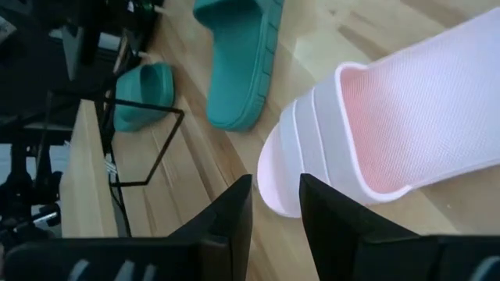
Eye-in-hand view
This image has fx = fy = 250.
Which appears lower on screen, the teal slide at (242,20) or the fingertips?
the fingertips

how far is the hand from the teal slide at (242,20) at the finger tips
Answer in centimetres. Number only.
25.5

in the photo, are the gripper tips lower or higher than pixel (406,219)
higher

